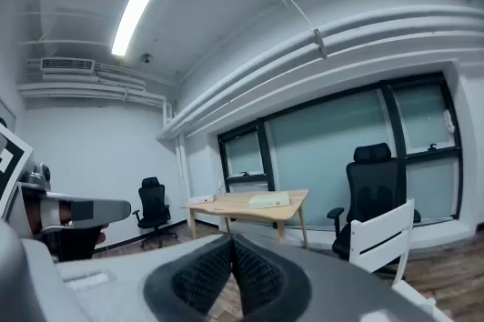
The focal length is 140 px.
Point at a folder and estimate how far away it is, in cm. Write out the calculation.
Position in the image: (268, 200)
Edges: (248, 202), (289, 198)
Apparent size = √((289 - 248)² + (202 - 198)²) = 41 px
Actual size ≈ 32.9 cm
Distance from the camera = focal length × actual size / apparent size = 140 × 32.9 / 41 = 112.3 cm
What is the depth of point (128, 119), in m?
2.369
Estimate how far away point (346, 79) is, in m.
1.013
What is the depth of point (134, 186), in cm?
235.5
